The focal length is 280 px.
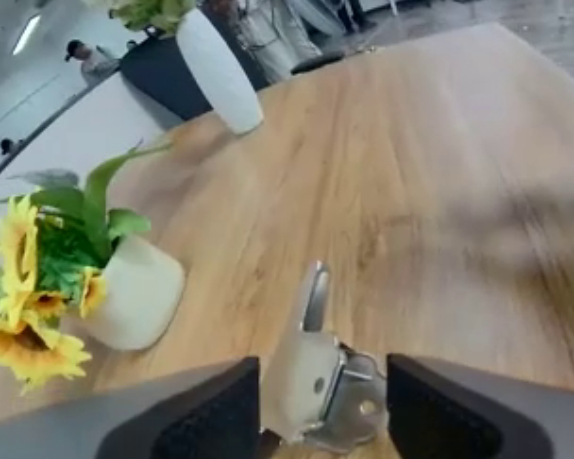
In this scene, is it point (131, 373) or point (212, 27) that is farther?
point (212, 27)

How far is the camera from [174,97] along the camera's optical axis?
0.89m

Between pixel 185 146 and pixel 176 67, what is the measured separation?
0.54 meters

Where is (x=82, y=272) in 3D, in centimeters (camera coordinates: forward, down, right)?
(20.0, 3.5, -16.0)

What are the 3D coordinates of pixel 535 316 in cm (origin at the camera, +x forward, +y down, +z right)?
(12.5, 5.2, 14.0)

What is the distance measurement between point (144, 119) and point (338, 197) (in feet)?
2.87

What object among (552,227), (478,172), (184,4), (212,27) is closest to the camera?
(552,227)

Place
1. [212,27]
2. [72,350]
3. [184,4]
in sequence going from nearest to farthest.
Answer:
1. [72,350]
2. [184,4]
3. [212,27]

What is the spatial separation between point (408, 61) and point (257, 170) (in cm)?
30.5

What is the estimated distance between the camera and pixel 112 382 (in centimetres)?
24.3

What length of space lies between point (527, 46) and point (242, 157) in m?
0.46

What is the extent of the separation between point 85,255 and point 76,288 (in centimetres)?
3.5

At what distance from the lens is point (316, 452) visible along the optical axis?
0.458ft

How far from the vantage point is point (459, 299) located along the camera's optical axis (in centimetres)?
15.5

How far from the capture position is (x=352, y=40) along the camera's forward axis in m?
3.02

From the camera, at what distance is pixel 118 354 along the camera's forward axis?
0.26m

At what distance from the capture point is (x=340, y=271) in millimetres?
211

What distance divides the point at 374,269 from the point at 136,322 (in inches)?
7.97

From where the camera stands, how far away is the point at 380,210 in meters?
0.23

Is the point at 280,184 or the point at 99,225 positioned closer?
the point at 99,225

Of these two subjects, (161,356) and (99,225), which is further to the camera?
(161,356)

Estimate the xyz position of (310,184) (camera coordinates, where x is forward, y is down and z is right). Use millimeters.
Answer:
(295, -48, 24)

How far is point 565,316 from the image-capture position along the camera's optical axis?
115 millimetres
